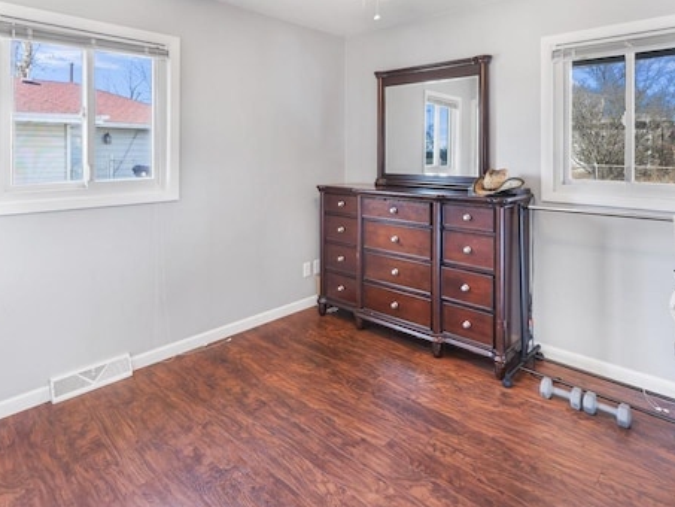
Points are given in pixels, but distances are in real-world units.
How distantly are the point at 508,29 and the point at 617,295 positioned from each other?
188 centimetres

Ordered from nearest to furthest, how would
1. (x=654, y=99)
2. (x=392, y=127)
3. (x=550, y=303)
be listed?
(x=654, y=99) → (x=550, y=303) → (x=392, y=127)

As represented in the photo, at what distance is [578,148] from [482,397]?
1659 mm

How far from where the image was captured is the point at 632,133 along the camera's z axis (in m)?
2.48

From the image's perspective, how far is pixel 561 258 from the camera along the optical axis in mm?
2835

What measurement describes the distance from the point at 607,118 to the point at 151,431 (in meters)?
3.10

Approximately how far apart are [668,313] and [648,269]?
0.27 metres

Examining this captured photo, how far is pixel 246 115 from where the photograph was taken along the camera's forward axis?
3515 millimetres

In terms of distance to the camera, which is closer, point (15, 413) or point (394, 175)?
point (15, 413)

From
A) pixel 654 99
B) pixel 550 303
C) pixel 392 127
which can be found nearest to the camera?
pixel 654 99

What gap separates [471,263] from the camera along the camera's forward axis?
111 inches

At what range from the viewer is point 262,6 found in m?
3.31

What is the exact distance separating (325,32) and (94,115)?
203 centimetres

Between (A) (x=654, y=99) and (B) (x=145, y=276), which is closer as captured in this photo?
(A) (x=654, y=99)

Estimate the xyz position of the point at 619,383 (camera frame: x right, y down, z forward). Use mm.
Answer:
(1710, 788, 2618)

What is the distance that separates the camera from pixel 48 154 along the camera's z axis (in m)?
2.73

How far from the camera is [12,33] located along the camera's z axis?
8.09 feet

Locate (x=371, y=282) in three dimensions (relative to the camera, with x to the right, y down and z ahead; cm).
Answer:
(28, 22, 347)

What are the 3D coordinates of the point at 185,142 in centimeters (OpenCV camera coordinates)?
(-103, -77, 322)

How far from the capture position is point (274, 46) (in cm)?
360

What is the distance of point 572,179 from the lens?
9.11 ft

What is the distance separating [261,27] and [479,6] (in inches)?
64.8

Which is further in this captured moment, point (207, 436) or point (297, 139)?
point (297, 139)
